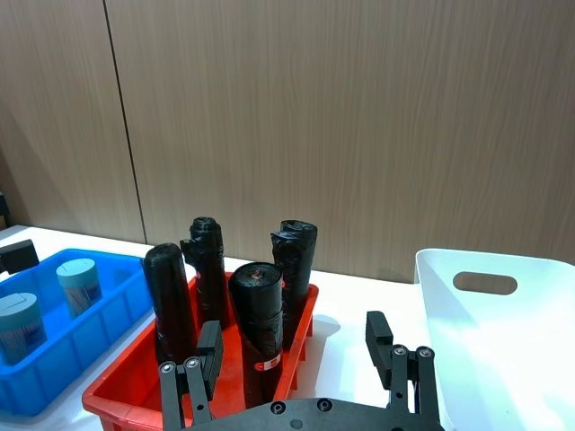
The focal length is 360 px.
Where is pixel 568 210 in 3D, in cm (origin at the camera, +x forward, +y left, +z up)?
(50.1, -40.4, 0.8)

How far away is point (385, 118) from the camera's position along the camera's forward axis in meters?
0.533

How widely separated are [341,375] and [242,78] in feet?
1.535

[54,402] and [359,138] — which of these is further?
[359,138]

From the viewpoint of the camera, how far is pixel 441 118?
510 mm

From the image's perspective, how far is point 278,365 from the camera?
0.353 meters

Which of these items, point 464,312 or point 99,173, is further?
point 99,173

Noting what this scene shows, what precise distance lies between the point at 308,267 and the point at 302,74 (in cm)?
30.4

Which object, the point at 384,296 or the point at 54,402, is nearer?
the point at 54,402

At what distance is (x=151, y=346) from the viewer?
1.300 ft

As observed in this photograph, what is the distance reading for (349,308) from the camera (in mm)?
554

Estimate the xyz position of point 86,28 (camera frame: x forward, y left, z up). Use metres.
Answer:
(0.632, 0.359, 0.339)

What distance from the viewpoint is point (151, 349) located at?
0.397 metres

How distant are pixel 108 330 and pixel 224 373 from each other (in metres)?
0.168

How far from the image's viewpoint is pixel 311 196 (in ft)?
2.018

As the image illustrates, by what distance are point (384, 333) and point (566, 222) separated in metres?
0.514

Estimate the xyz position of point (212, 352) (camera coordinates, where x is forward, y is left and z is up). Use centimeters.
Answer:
(14.7, 3.1, -5.7)

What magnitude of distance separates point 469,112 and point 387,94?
0.382ft

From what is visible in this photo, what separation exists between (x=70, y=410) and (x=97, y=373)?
0.177 feet

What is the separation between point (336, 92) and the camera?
1.778 ft

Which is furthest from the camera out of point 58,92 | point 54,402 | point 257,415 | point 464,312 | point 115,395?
point 58,92

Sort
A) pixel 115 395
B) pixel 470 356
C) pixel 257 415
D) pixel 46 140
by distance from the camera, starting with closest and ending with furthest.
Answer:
pixel 257 415 → pixel 115 395 → pixel 470 356 → pixel 46 140

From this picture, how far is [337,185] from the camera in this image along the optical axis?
0.594 metres
